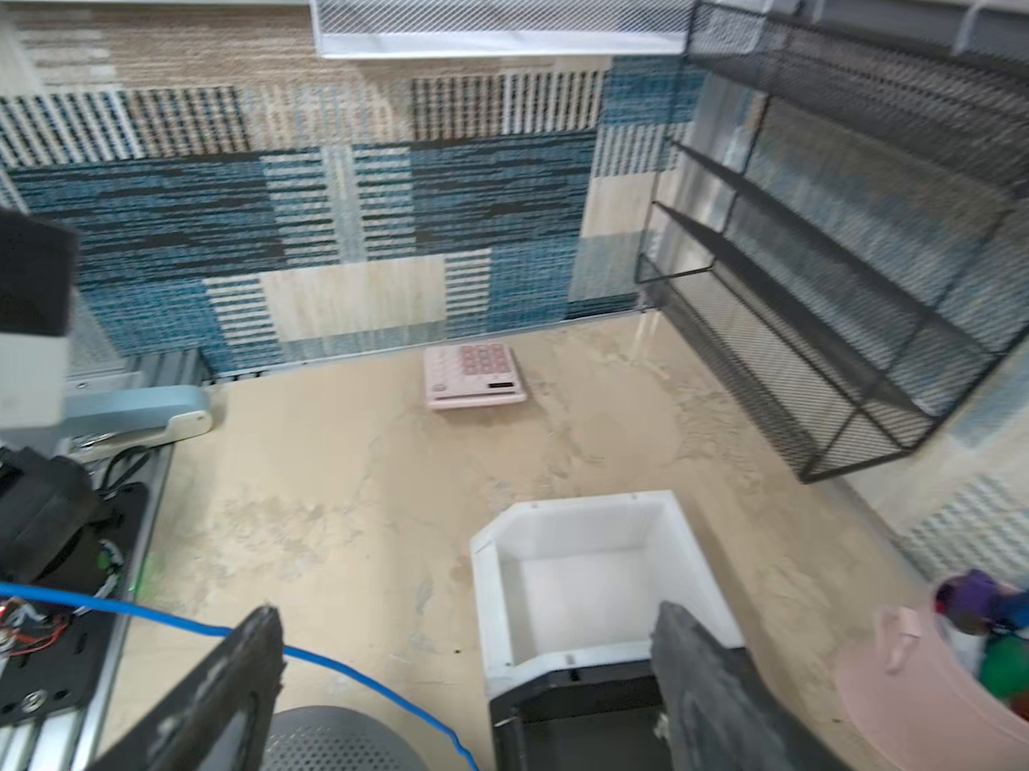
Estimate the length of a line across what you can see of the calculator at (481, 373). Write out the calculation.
Real span ~ 11.9 cm
Opposite edges: (425, 378), (516, 371)
Apparent span = sqrt((516 - 425)**2 + (378 - 371)**2) = 91 px
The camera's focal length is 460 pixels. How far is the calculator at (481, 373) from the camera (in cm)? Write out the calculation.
Distance from the camera = focal length * real span / apparent span = 460 * 11.9 / 91 = 60.2 cm
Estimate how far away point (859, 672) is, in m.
0.34
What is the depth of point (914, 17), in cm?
36.6
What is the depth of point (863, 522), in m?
0.47
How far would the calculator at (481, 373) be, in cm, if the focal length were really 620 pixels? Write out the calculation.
Distance from the camera = focal length * real span / apparent span = 620 * 11.9 / 91 = 81.1 cm
